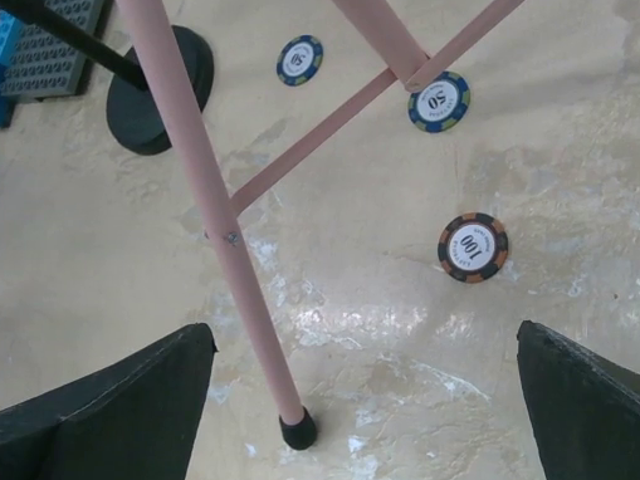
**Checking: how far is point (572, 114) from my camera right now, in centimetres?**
28.8 cm

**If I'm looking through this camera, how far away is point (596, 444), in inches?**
3.6 in

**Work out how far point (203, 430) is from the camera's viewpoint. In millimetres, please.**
374 mm

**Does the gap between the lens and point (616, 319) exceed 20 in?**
no

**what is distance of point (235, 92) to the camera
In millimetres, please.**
442 mm

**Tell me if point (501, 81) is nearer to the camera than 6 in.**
no

